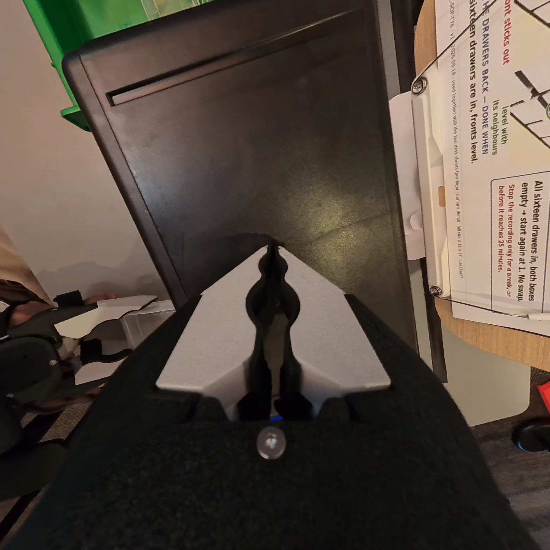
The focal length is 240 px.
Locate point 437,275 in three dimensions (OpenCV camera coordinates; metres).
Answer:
(0.167, 0.000, 0.250)

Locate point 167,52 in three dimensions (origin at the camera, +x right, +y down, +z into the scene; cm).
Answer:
(-5.4, -11.0, 12.1)

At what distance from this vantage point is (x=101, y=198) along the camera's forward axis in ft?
1.115

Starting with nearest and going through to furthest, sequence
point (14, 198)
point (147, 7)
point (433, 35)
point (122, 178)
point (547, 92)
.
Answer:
point (122, 178) → point (547, 92) → point (433, 35) → point (147, 7) → point (14, 198)

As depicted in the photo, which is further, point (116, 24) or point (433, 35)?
point (116, 24)

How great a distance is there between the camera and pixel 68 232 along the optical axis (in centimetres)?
35.2

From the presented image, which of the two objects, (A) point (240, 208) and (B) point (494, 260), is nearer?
(A) point (240, 208)

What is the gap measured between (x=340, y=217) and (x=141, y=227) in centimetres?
12.1

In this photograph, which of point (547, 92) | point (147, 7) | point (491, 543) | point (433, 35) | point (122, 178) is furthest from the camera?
point (147, 7)

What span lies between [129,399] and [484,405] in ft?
2.171

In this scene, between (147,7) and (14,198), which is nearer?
(147,7)

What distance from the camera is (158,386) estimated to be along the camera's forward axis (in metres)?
0.064

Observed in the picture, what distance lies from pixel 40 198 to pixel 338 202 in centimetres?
41.4

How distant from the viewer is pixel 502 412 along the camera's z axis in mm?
493

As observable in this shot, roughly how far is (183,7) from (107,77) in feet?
0.847

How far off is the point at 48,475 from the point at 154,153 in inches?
24.06

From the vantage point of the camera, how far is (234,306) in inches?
3.55

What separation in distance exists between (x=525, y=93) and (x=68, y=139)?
0.467 meters

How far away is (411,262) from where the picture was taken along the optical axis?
38.7cm

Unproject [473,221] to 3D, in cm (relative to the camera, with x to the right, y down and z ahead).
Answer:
(17.8, -4.8, 21.8)

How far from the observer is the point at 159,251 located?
0.151m

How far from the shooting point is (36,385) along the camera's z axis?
250 millimetres

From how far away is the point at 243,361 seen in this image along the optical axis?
0.070 m
